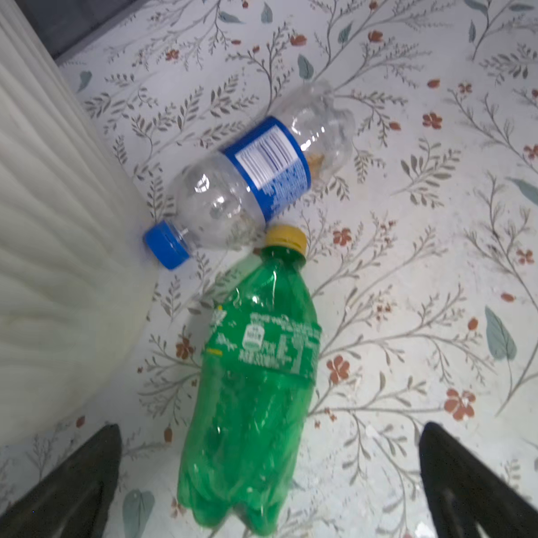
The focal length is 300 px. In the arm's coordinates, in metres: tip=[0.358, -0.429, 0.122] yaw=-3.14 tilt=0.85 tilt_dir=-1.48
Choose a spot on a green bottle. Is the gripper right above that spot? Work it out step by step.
Green bottle: at (257, 372)
Spot straight below the gripper: (277, 427)
Gap right in the picture ~ -0.009 m
Gap up in the picture ~ 0.024 m
Picture right, in the arm's axes = (cos(yaw), sin(yaw)) = (cos(-3.14), sin(-3.14)) = (-1.000, -0.002)
Picture up, in the arm's axes = (-sin(yaw), cos(yaw)) = (0.002, -1.000)
Move = gap right * picture right + gap up * picture up = -0.009 * (-1.000, -0.002) + 0.024 * (0.002, -1.000) = (0.009, -0.024) m
Target = tip + move = (0.358, -0.429) + (0.009, -0.024) = (0.367, -0.453) m
Length of the move = sqrt(0.009**2 + (-0.024)**2) = 0.026 m
Lined up (within 0.02 m)? 0.026 >= 0.02, so no
